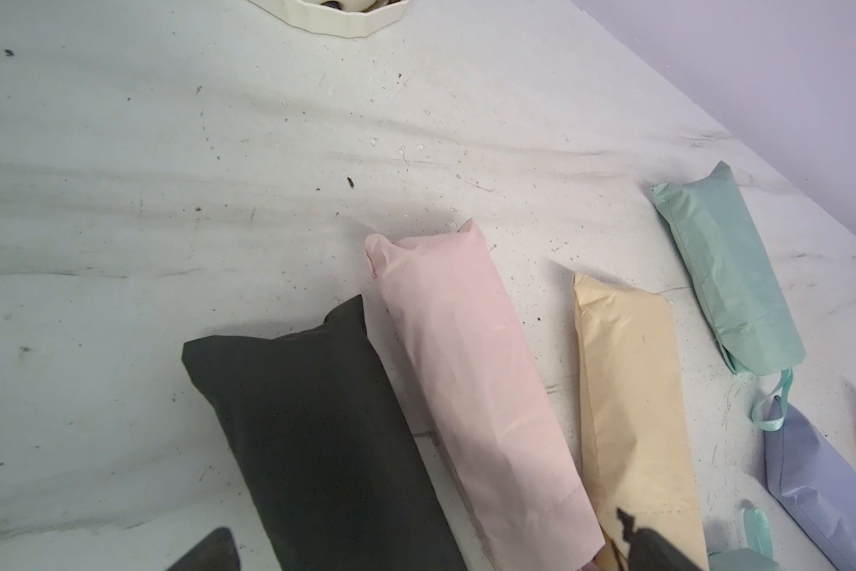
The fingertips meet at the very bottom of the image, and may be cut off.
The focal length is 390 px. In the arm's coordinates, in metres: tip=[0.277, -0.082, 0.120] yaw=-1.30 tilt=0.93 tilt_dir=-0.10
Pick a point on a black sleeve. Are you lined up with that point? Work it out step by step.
Black sleeve: at (336, 470)
Going straight down, the gripper lands at: (363, 530)
Error right in the image ≈ -0.012 m
Error up in the image ≈ 0.021 m
Image right, in the arm's axes = (cos(yaw), sin(yaw)) = (cos(-1.30), sin(-1.30)) = (0.267, -0.964)
Image up, in the arm's axes = (-sin(yaw), cos(yaw)) = (0.964, 0.267)
Move = error right * image right + error up * image up = -0.012 * (0.267, -0.964) + 0.021 * (0.964, 0.267) = (0.017, 0.017) m
Target = tip + move = (0.277, -0.082) + (0.017, 0.017) = (0.294, -0.065) m
Length of the move = sqrt(0.017^2 + 0.017^2) = 0.024 m
Lined up (within 0.02 m)? 0.024 >= 0.02, so no
